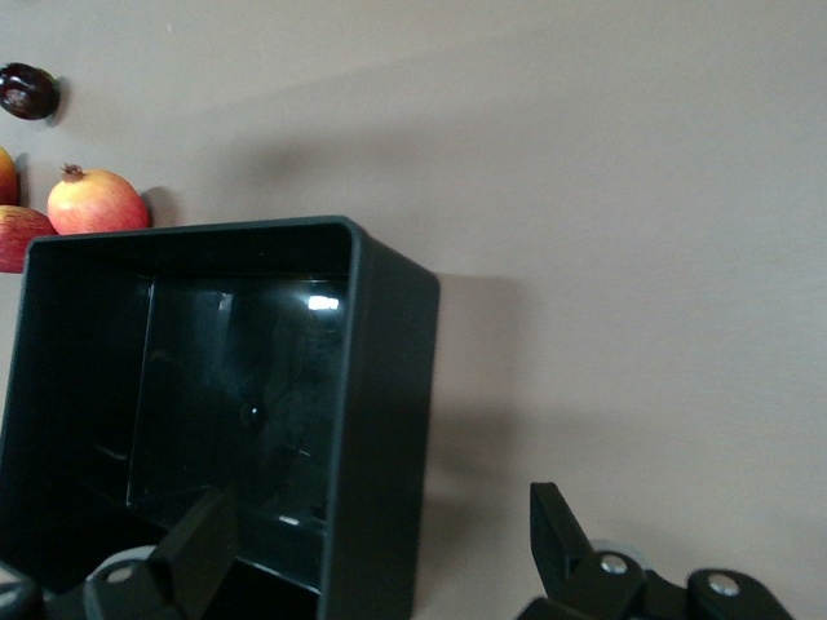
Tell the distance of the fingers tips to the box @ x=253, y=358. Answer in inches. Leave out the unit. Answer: 9.9
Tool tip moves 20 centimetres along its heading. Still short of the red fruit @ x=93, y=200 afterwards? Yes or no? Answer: yes
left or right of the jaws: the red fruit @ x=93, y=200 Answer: left
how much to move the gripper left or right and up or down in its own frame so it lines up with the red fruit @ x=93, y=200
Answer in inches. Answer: left: 10.4 and up: 4.9
